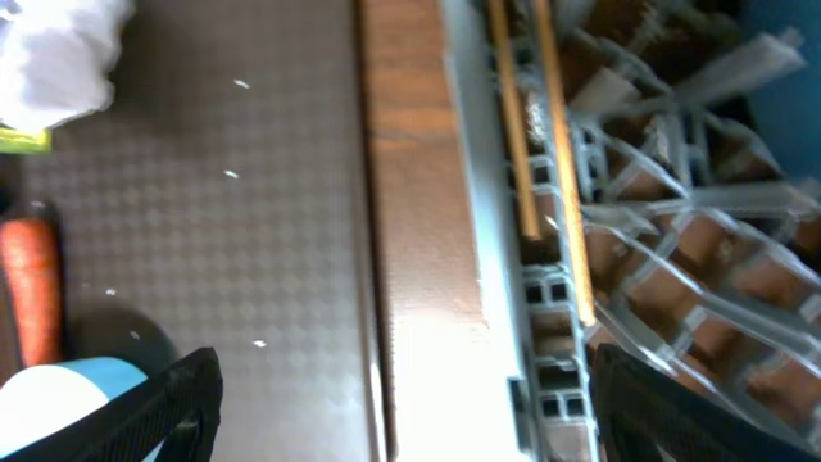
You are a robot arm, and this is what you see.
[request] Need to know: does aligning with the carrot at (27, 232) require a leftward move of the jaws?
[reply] yes
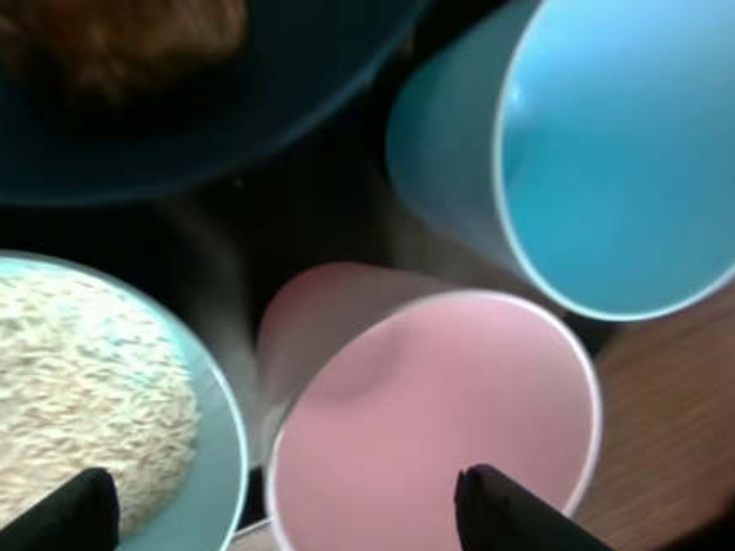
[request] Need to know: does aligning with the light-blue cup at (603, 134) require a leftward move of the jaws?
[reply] no
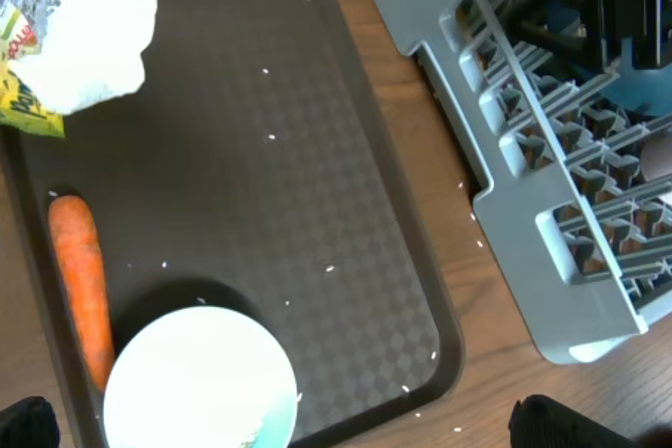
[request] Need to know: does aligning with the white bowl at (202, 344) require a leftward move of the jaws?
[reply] yes
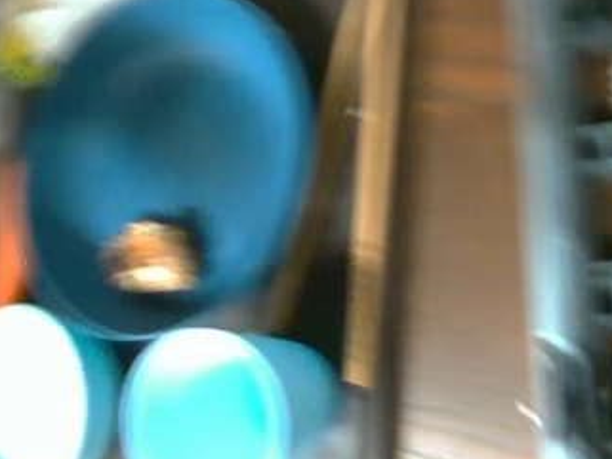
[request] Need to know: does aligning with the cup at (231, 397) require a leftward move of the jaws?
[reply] yes
